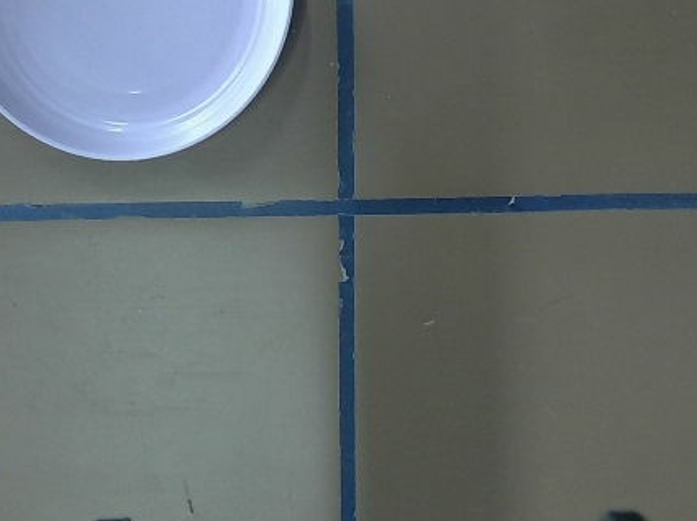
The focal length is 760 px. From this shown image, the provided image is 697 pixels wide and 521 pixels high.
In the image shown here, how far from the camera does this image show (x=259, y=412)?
19.37 inches

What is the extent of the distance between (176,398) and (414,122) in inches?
9.16

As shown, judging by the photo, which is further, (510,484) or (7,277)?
(510,484)

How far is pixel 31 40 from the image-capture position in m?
0.446

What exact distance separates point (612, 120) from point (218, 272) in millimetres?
260

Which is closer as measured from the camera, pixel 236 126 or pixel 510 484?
pixel 236 126

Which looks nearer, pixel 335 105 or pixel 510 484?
pixel 335 105

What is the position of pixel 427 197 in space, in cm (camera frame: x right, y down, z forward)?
(4.9, -3.9, 47.7)

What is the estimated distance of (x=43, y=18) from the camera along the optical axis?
44.6 centimetres

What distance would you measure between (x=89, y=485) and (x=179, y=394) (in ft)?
0.290

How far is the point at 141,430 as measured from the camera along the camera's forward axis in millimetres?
491

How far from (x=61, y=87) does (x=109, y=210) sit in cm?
7.9

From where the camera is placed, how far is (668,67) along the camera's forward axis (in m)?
0.472

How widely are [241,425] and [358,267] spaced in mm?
128

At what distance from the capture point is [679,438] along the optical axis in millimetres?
507

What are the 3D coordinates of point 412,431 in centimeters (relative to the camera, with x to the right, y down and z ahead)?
(4.1, 11.2, 49.8)

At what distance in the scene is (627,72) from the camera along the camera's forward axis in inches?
18.54

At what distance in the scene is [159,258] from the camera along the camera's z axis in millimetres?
475

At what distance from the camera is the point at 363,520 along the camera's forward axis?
0.506 metres

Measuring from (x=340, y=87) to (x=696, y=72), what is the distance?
0.215m

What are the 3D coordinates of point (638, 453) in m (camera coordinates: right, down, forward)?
(0.188, 0.125, 0.507)
